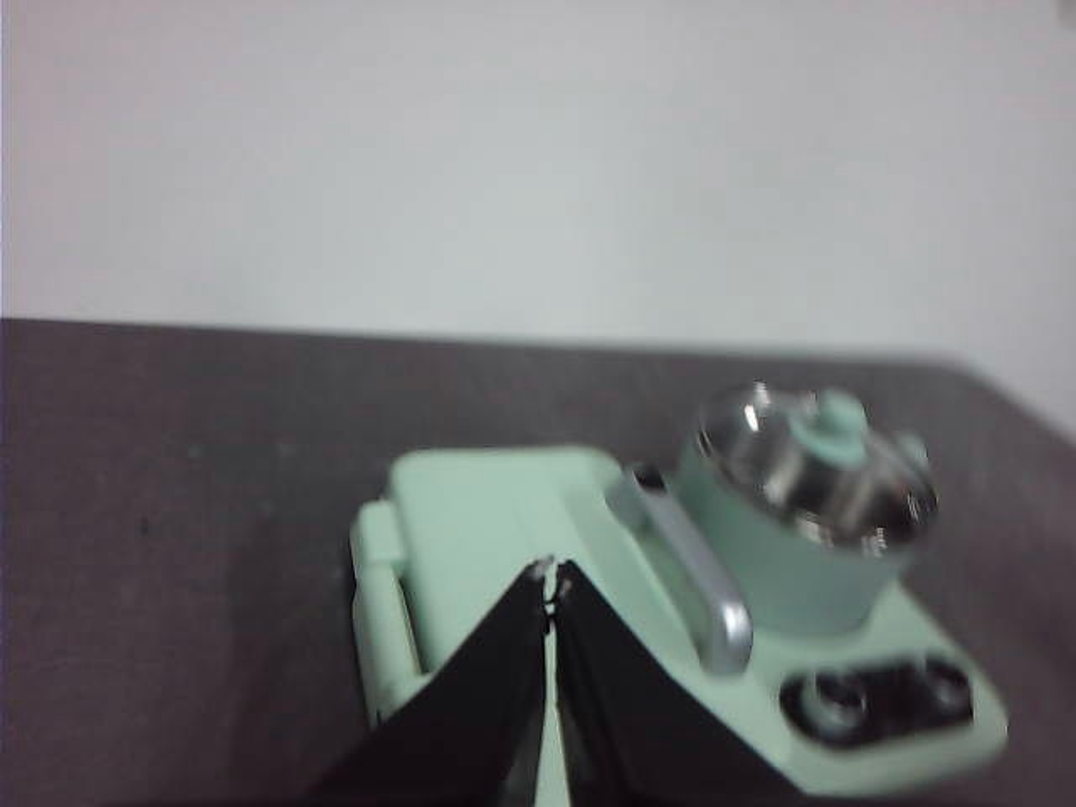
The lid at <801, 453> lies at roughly 48 centimetres from the camera.
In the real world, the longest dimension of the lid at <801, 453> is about 15 centimetres.
